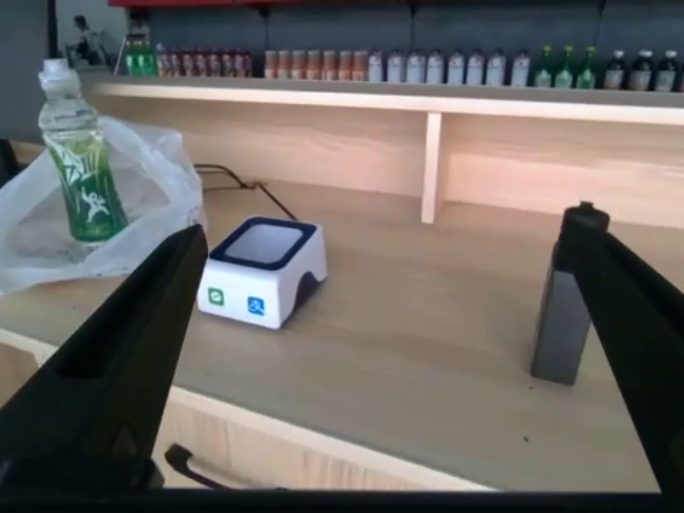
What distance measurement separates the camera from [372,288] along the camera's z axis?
0.52 m

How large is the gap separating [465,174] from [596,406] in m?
0.44

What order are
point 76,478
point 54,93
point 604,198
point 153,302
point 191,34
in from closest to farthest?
point 76,478
point 153,302
point 54,93
point 604,198
point 191,34

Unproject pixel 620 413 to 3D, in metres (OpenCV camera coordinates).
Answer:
(0.209, 0.118, 0.343)

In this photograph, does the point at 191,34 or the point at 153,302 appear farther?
the point at 191,34

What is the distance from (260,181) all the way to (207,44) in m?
2.09

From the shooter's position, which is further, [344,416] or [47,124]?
[47,124]

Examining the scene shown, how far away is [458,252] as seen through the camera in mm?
588

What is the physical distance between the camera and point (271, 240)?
0.49 meters

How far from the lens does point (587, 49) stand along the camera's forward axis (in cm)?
198.8

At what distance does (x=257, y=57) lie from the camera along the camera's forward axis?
2501 mm

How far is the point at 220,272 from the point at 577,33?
2142 millimetres

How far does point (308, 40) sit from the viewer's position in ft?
7.96

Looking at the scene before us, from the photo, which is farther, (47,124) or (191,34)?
(191,34)

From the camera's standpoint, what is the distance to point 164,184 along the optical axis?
661 millimetres

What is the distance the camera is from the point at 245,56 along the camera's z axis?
7.548 ft

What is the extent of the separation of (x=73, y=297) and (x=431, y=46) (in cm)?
213.5

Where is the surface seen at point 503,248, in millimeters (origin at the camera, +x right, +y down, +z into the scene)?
(208, -9, 596)

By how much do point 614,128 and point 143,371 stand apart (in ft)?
2.21

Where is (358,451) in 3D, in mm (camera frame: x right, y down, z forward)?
(12, 138, 329)

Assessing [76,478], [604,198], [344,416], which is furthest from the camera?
[604,198]

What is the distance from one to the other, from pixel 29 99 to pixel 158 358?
31.34 inches

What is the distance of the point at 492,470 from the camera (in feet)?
1.00
